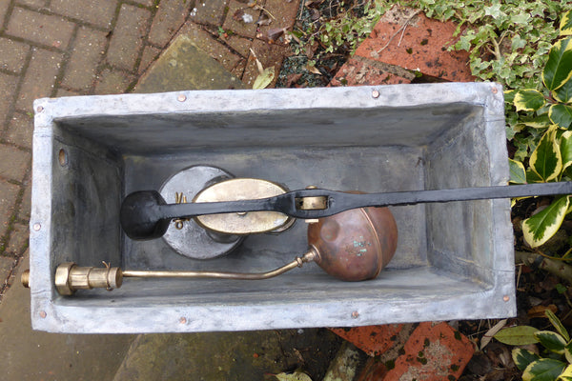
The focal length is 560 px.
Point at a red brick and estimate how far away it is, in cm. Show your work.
Position in the image: (417, 46)
Endpoints: (372, 31), (467, 63)
Size in pixels = √((467 − 372)² + (63 − 31)²) = 100 px
Real size ≈ 18.5 cm
Distance from the camera = focal length × real size / size in pixels = 560 × 18.5 / 100 = 103.6 cm
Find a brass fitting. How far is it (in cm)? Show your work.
Position in the image: (86, 278)
Endpoints: (55, 278), (122, 277)
Size in pixels = √((122 − 55)² + (278 − 277)²) = 67 px
Real size ≈ 8.9 cm
Distance from the camera = focal length × real size / size in pixels = 560 × 8.9 / 67 = 74.4 cm
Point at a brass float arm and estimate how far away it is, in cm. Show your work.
Position in the image: (116, 276)
Endpoints: (22, 282), (314, 259)
Size in pixels = √((314 − 22)² + (282 − 259)²) = 293 px
Real size ≈ 39.0 cm
Distance from the camera = focal length × real size / size in pixels = 560 × 39.0 / 293 = 74.5 cm
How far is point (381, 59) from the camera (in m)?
1.04
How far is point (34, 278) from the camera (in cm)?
73.0
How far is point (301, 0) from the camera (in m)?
1.23
